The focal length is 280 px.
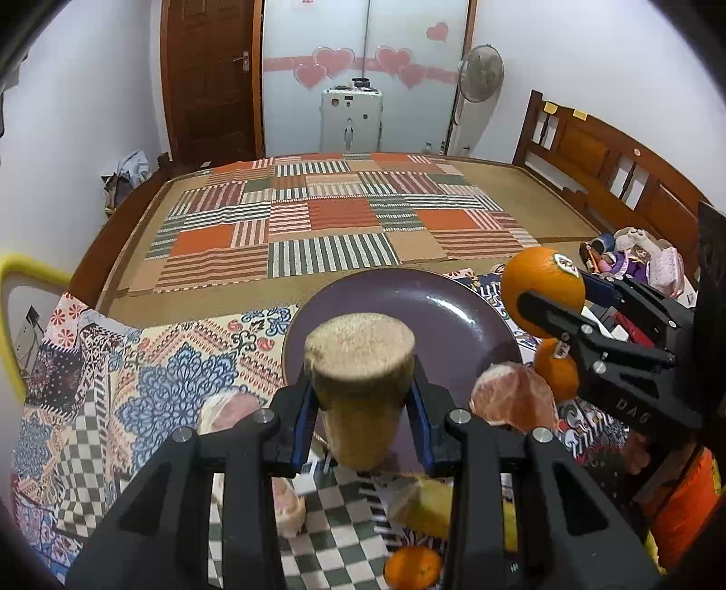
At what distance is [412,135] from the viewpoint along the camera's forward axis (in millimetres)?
1907

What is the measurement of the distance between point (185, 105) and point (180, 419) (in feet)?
8.82

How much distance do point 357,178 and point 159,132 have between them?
7.372 feet

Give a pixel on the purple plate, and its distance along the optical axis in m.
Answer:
[447, 313], 0.257 m

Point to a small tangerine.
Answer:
(413, 567)

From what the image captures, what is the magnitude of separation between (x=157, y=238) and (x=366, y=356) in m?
0.84

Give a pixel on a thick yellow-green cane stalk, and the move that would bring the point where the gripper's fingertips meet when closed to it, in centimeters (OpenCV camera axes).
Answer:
(361, 359), offset (-0.1, -1.4, -4.4)

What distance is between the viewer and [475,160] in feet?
4.33

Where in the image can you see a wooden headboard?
(604, 164)

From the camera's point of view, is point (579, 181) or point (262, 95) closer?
point (579, 181)

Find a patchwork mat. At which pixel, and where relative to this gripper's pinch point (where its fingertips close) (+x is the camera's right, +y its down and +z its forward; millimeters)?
(327, 227), offset (-94, -202, 572)

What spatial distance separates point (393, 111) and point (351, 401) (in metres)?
2.17

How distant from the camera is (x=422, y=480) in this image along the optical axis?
0.14 metres

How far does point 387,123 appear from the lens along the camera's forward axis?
1803 mm

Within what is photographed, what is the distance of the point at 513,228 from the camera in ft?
2.62

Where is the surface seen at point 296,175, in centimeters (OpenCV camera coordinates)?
(-24.7, -43.0, 93.9)

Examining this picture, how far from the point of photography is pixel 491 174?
1181 millimetres

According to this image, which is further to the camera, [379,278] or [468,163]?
[468,163]

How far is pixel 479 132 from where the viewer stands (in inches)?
66.29

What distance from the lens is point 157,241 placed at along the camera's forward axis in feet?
2.07

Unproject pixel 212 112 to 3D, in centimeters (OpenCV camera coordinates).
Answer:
(-132.9, -157.9, 179.4)

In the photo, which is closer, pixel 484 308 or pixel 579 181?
pixel 484 308
